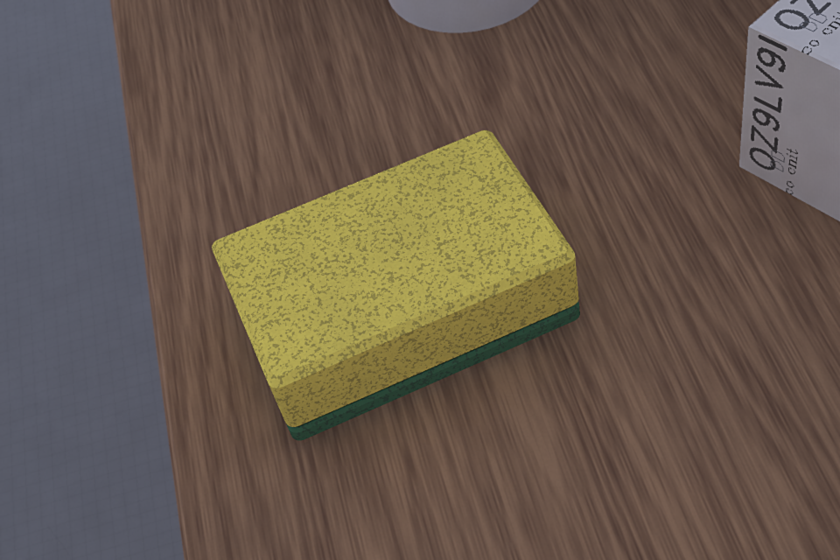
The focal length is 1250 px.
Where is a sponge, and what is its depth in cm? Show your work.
Location: (398, 282)
Edge pixels: (251, 343), (547, 214)
Size in the image = √((547 − 251)² + (343 − 214)²) = 323 px
Actual size ≈ 8.6 cm
Distance = focal length × actual size / size in the image = 1250 × 8.6 / 323 = 33.3 cm
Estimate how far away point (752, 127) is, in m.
0.36
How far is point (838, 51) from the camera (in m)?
0.32
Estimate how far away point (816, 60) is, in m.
0.32
